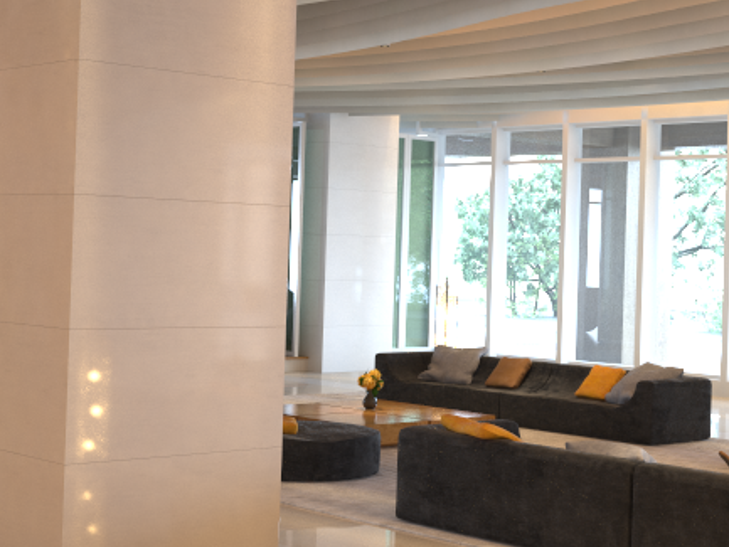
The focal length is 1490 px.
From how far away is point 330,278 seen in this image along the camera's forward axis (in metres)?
20.3

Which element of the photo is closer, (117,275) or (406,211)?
(117,275)

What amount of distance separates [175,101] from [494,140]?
14259 millimetres

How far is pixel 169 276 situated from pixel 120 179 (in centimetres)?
54

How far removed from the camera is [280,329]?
779cm

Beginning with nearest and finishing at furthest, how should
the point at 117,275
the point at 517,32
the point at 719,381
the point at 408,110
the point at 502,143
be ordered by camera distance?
the point at 117,275
the point at 517,32
the point at 719,381
the point at 408,110
the point at 502,143

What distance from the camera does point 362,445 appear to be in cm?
1078

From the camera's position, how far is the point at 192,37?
7390 mm

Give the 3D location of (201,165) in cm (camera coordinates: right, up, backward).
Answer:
(-80, 53, -745)

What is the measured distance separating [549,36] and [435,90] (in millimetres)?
4293

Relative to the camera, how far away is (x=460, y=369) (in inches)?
613

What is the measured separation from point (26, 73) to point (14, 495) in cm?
205

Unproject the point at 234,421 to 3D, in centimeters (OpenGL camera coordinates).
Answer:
(-65, -75, -763)

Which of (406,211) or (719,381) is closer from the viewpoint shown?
(719,381)

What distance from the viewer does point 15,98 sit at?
7.44 metres

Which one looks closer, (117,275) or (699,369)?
(117,275)

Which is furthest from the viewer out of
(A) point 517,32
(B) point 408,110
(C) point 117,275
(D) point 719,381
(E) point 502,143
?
(E) point 502,143

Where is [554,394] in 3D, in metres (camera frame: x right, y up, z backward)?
(1.86, -1.19, -14.54)

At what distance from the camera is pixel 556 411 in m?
13.9

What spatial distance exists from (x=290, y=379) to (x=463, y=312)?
3824 mm

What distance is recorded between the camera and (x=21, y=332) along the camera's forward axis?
7.36 m

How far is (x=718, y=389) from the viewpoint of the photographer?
718 inches

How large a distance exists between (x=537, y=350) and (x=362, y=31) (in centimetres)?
861
